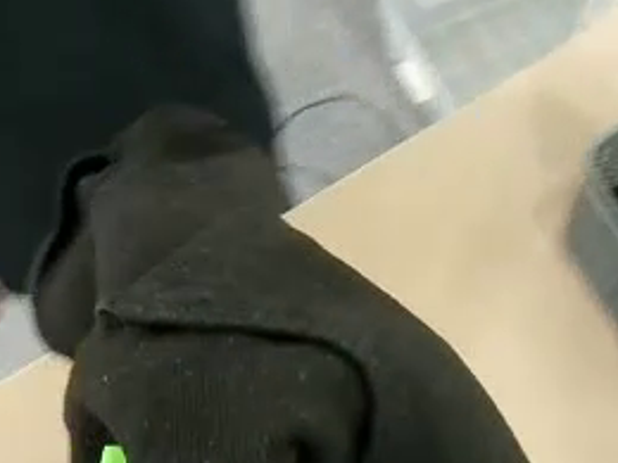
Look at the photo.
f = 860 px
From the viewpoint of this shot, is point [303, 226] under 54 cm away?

Nope

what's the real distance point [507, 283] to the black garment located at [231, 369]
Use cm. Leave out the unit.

59.8

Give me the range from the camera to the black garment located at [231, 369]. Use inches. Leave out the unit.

5.2

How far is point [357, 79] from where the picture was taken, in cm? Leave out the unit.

182.6

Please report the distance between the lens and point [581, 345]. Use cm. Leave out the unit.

67.9

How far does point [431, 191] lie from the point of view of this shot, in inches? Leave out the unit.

29.1

